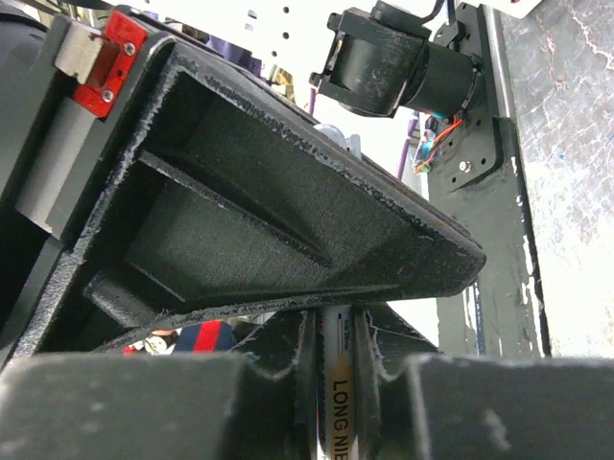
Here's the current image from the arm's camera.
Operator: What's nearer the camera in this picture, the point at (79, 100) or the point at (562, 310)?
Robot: The point at (79, 100).
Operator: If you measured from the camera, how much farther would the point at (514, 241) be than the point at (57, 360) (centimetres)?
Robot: 27.7 cm.
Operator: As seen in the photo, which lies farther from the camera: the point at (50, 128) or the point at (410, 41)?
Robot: The point at (410, 41).
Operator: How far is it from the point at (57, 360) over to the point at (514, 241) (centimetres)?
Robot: 33.3 cm.
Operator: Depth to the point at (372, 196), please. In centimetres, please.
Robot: 9.4 cm.
